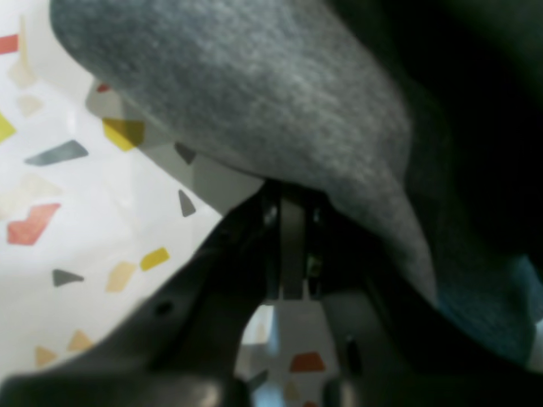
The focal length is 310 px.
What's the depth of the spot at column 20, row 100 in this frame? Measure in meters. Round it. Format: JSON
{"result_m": 0.10}
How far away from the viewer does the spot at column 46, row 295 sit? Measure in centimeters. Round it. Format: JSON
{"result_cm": 10}
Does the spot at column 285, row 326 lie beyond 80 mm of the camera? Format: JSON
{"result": true}
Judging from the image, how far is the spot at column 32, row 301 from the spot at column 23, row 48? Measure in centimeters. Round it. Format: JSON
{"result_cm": 8}
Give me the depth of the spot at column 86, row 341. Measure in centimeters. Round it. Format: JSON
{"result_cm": 10}
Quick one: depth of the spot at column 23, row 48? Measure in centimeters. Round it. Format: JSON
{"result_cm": 10}
